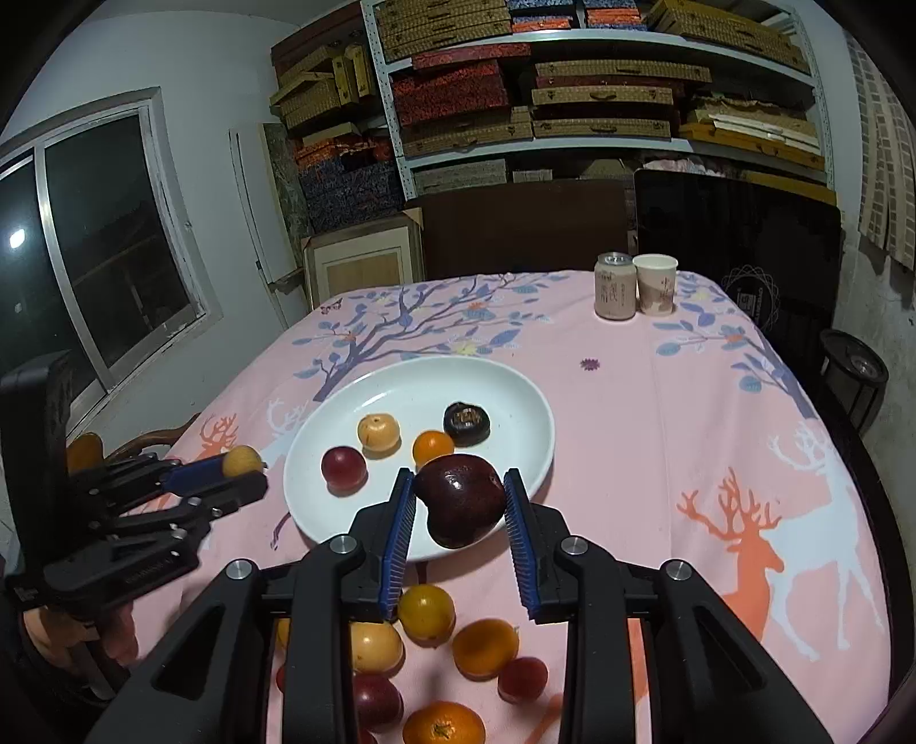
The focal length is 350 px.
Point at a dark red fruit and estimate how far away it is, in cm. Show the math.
Location: (461, 504)
Edge pixels: (427, 510), (502, 485)
Size in pixels = √((502 − 427)² + (510 − 485)²) = 79 px
Actual size ≈ 2.6 cm
Depth = focal length × actual size / size in pixels = 350 × 2.6 / 79 = 11.5 cm
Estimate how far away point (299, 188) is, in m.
1.479
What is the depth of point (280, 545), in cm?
27.0
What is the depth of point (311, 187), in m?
1.473
